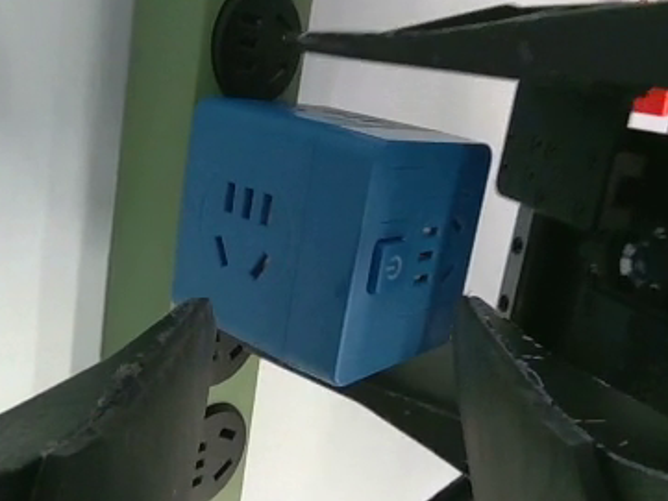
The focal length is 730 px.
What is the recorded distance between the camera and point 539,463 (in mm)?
89

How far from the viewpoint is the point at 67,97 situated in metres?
0.188

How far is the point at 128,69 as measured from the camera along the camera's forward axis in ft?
0.660

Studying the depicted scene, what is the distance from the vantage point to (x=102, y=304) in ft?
0.717

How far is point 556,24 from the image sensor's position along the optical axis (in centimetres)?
16.4

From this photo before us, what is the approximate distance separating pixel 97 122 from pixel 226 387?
0.299 ft

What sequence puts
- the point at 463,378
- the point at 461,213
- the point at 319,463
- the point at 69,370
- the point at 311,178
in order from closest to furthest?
the point at 463,378 < the point at 311,178 < the point at 461,213 < the point at 69,370 < the point at 319,463

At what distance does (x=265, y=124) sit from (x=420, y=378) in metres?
0.080

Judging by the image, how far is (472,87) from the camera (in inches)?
15.02

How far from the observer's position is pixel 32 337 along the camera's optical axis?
0.201m

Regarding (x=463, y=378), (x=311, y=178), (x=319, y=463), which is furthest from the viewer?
(x=319, y=463)

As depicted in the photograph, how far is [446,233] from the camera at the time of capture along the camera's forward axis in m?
0.181

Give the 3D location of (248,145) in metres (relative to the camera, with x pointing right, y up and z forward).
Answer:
(-0.020, 0.026, 0.171)

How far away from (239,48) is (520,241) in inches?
4.33

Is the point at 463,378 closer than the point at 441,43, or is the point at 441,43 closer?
the point at 463,378

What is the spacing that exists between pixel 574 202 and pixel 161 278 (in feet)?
0.388

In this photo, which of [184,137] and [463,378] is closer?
[463,378]

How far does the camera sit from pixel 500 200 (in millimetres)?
456

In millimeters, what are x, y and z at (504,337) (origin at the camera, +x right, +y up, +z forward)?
(28, -14, 118)

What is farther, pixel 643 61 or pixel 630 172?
pixel 630 172

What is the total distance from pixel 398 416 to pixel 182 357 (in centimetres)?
9.1

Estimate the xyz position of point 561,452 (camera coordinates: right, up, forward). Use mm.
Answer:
(25, -22, 80)

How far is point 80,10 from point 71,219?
0.183 ft
